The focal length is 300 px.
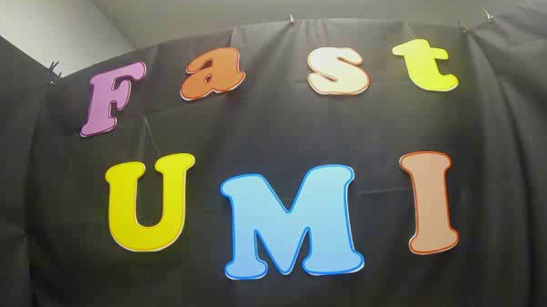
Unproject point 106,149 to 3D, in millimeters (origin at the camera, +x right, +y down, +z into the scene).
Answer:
(-379, -34, 614)

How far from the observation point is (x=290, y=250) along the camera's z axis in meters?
0.479

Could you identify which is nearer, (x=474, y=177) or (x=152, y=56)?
(x=474, y=177)

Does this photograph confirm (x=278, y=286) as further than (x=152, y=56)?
No

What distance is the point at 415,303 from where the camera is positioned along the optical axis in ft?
1.397

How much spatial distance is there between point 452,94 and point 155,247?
2.326ft

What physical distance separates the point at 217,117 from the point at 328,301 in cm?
45.2

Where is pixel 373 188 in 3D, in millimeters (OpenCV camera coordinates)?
(176, 66, 507)

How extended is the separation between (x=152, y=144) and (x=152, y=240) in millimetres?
224

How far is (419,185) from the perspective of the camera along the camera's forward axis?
498 mm

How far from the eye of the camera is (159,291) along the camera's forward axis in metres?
0.495

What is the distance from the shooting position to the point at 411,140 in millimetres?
533

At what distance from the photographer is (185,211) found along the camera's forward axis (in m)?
0.536

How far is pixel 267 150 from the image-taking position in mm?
554

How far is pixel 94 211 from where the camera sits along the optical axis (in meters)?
0.570

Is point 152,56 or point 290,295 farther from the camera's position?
point 152,56

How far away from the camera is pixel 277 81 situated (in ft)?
1.978

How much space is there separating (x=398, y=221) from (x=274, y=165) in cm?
25.1

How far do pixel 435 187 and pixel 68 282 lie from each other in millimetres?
845

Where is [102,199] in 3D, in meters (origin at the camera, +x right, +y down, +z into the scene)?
(-0.375, 0.090, 0.576)

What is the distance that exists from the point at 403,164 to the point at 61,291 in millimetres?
845
